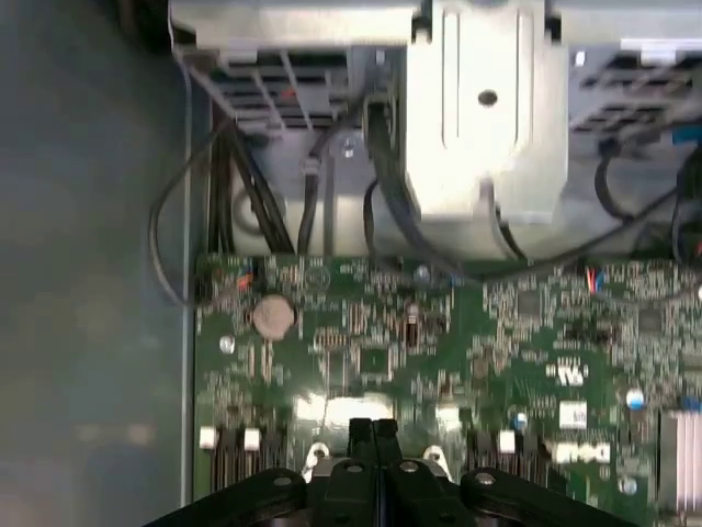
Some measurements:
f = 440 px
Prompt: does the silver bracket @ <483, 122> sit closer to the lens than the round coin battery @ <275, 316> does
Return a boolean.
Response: true

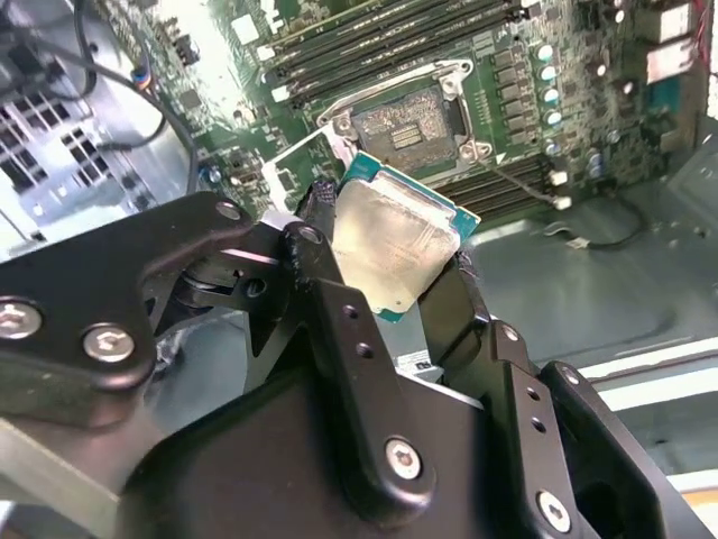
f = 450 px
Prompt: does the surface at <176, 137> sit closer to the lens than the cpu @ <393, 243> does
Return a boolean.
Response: false

